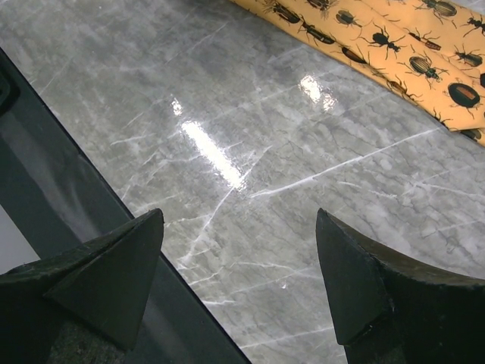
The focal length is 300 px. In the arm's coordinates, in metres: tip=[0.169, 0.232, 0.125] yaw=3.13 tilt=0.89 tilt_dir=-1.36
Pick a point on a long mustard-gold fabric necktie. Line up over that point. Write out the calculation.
Long mustard-gold fabric necktie: pixel (420, 47)
Where the gripper would land: (279, 199)
Gap right in the image ≈ 0.109 m
Gap up in the image ≈ 0.116 m
Image right, in the arm's axes = (cos(yaw), sin(yaw)) = (cos(3.13), sin(3.13)) = (-1.000, 0.012)
Image up, in the arm's axes = (-sin(yaw), cos(yaw)) = (-0.012, -1.000)
Move = gap right × image right + gap up × image up = 0.109 × (-1.000, 0.012) + 0.116 × (-0.012, -1.000) = (-0.110, -0.115) m
Target = tip + move = (0.169, 0.232) + (-0.110, -0.115) = (0.059, 0.117) m
Distance to move = √((-0.110)² + (-0.115)²) = 0.159 m
Lined up already (within 0.02 m)? 0.159 ≥ 0.02, so no
